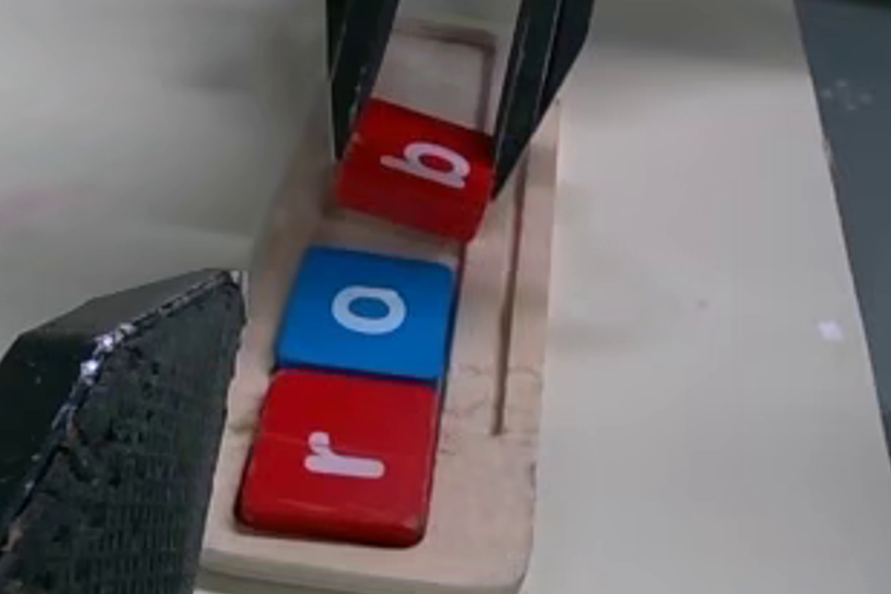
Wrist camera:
- how wide the blue block at (367, 312) is?
- 3cm
- Estimate how far the blue block at (367, 312) lies from the wooden tray at (468, 563) in the physical scene.
- 6cm
- Please tell me the depth of the blue block at (367, 312) as seen from the camera.
- 24cm
- How far is the wooden tray at (468, 563) from me, looking through this camera?
- 21cm
